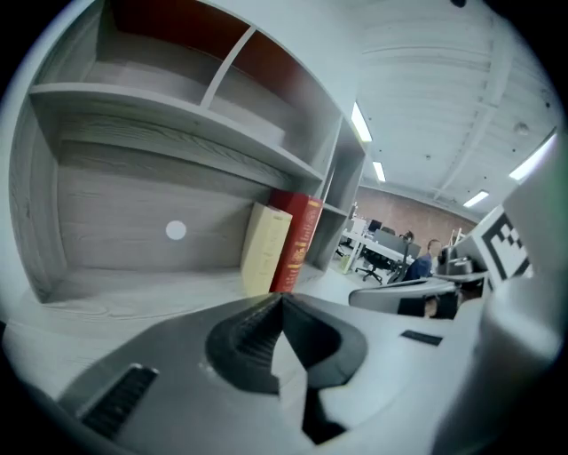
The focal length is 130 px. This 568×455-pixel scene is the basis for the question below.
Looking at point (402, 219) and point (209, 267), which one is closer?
point (209, 267)

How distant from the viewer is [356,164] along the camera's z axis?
19.51 inches

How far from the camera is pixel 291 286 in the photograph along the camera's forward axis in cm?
33.3

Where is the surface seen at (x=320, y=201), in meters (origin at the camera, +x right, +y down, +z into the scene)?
(0.082, -0.058, 0.289)

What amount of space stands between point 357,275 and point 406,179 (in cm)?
343.9

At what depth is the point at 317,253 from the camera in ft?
1.99

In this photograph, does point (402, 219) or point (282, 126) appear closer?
point (282, 126)

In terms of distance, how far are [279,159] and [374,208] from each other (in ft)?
16.77

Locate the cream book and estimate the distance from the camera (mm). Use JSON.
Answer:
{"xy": [266, 249], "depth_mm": 266}

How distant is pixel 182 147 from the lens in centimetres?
20.3

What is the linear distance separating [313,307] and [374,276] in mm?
3089

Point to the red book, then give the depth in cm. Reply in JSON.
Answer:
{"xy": [295, 242], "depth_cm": 29.6}

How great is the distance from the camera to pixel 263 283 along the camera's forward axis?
289 millimetres

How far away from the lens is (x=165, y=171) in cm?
21.4

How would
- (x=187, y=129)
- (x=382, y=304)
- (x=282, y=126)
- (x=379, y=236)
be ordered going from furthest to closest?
(x=379, y=236)
(x=282, y=126)
(x=187, y=129)
(x=382, y=304)

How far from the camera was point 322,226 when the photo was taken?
600mm

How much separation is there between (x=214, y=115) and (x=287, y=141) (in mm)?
276

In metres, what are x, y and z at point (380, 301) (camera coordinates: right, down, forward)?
(0.092, 0.071, 0.102)

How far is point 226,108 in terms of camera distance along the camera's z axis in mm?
235
